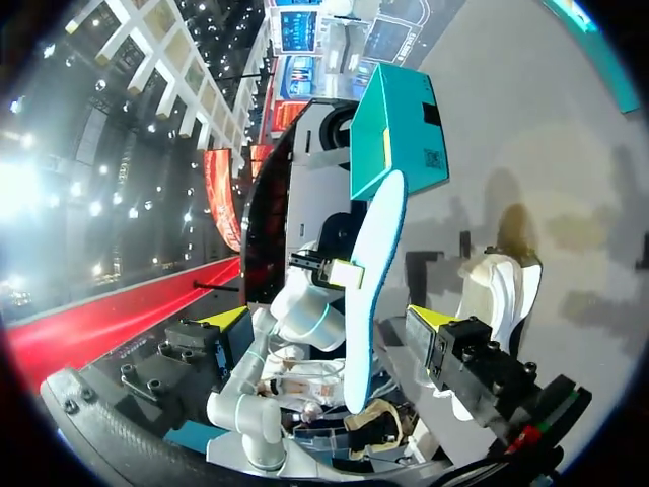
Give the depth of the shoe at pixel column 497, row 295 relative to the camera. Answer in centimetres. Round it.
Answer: Around 18 centimetres.
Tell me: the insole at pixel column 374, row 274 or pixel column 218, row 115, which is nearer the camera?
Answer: The insole at pixel column 374, row 274.
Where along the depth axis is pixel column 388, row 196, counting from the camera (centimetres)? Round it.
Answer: Around 20 centimetres.
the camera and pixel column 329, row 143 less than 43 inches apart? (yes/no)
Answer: No.
